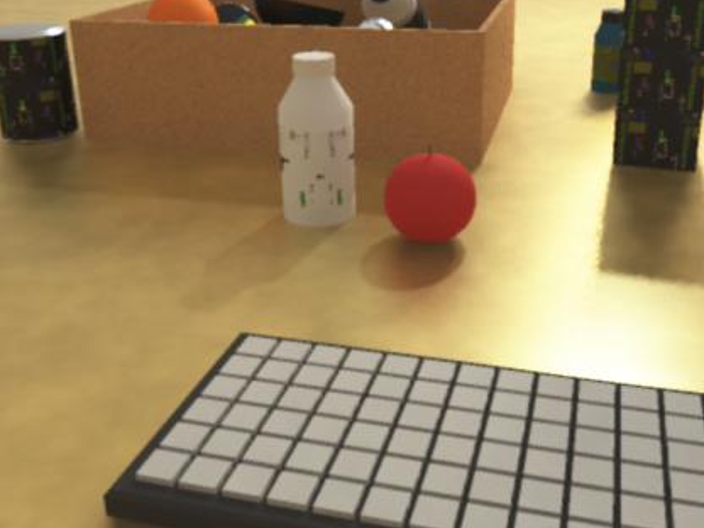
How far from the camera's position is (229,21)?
941mm

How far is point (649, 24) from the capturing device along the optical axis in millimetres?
667

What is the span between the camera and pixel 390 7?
863 mm

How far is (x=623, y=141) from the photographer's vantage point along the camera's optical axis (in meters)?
0.716

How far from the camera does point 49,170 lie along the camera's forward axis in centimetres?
75.6

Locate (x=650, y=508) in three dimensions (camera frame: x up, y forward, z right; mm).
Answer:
(-92, 321, 113)

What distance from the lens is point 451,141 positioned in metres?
0.735

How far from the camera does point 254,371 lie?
418 mm

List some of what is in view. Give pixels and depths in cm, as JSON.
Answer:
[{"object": "can", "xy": [33, 82], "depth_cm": 80.1}, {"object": "keyboard", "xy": [632, 503], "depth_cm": 32.4}, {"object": "bottle", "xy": [317, 144], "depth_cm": 59.2}, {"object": "box", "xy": [665, 49], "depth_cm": 67.0}]

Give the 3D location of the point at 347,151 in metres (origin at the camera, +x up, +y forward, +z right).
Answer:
(0.084, 0.607, -0.003)

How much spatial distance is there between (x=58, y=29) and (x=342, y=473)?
62.7 centimetres

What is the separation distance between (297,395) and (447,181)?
0.215m

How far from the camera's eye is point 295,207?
61.9 cm

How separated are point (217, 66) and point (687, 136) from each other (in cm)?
42.9
